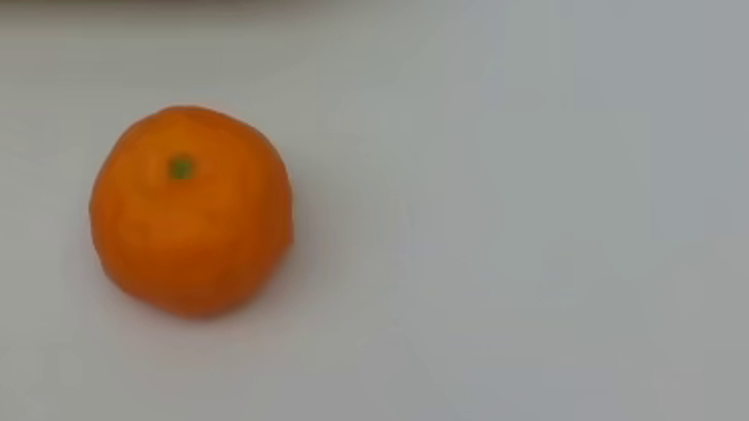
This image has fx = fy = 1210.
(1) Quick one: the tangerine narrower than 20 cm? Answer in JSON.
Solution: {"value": true}
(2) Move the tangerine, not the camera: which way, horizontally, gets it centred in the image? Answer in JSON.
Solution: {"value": "right"}
